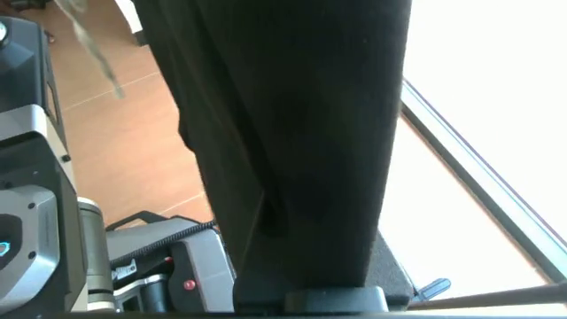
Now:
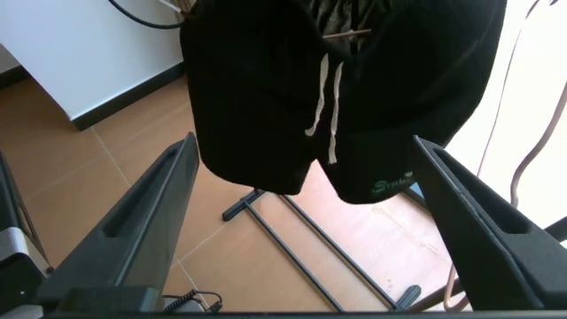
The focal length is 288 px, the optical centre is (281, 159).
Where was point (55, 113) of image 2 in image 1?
[119, 23]
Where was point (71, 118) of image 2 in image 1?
[132, 31]
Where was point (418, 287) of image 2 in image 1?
[449, 281]
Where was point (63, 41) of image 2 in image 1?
out of view
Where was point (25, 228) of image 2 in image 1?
[48, 109]
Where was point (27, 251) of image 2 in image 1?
[45, 132]
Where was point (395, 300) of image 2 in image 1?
[418, 287]
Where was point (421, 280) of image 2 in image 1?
[454, 274]
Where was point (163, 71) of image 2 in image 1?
out of view
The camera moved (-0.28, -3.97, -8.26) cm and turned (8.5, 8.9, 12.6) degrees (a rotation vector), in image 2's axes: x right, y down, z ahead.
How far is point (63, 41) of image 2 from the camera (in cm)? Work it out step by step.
In image 1: out of view, so can't triangulate
Estimated depth ≈ 141.7 cm
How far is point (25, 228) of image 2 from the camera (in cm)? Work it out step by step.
In image 1: (48, 109)
Lens distortion: too large to triangulate
Estimated depth ≈ 43.2 cm
